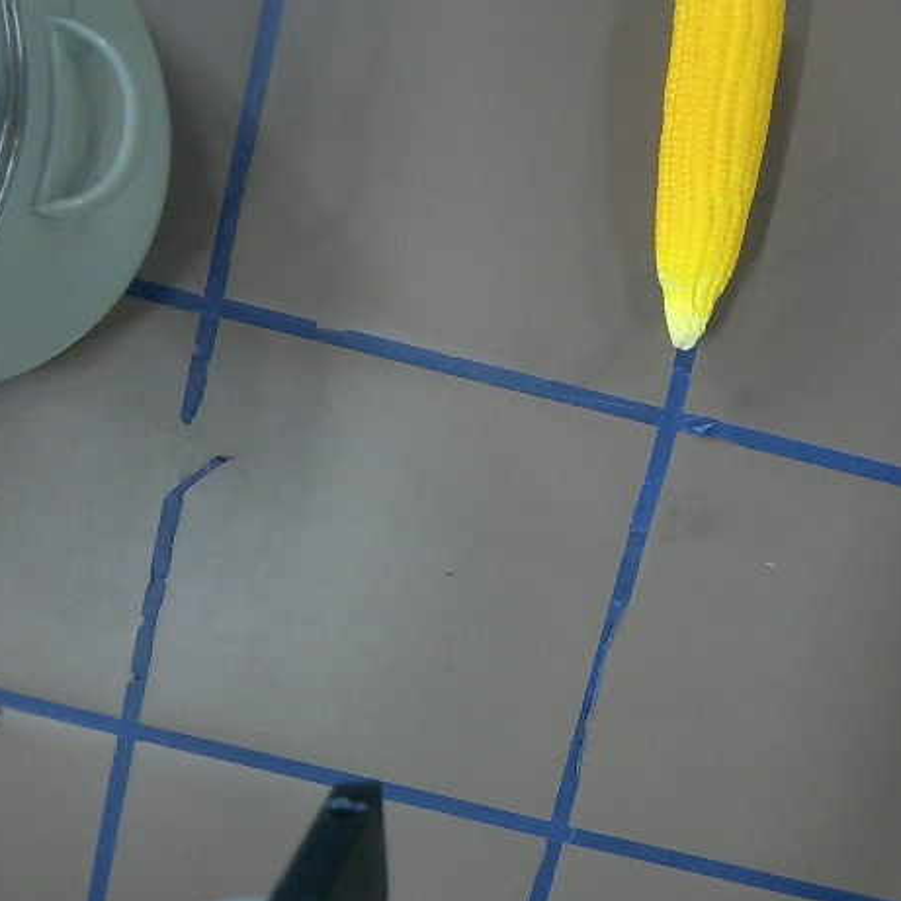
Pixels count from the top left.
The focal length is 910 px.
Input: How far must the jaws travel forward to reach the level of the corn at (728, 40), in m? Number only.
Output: 0.270
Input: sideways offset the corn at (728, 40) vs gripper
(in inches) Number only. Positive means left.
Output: -1.9
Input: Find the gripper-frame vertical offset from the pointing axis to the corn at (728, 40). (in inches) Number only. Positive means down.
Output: -8.8
